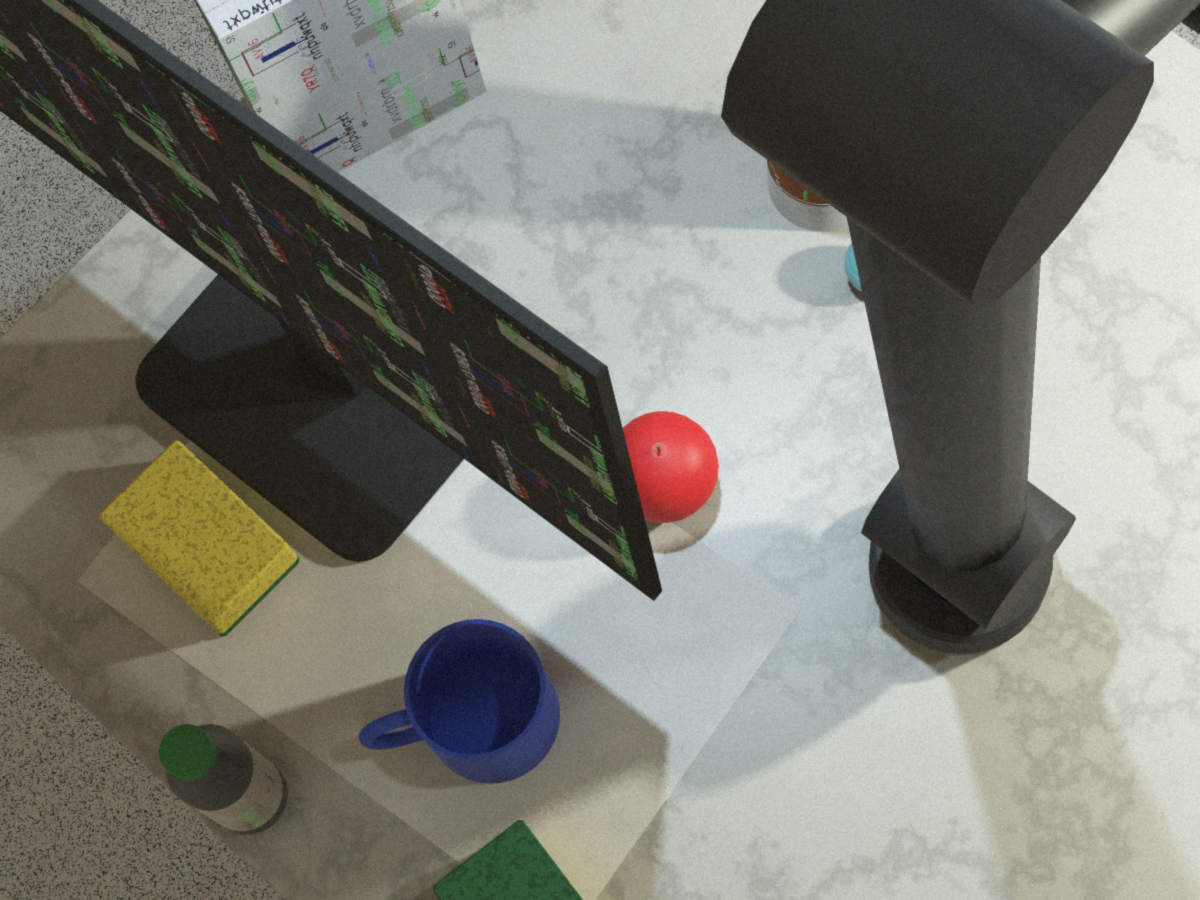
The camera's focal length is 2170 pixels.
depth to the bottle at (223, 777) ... 1.26 m.
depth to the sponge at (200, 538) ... 1.40 m.
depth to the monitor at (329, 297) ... 1.17 m.
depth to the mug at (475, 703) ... 1.38 m.
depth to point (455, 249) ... 1.49 m.
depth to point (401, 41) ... 1.41 m.
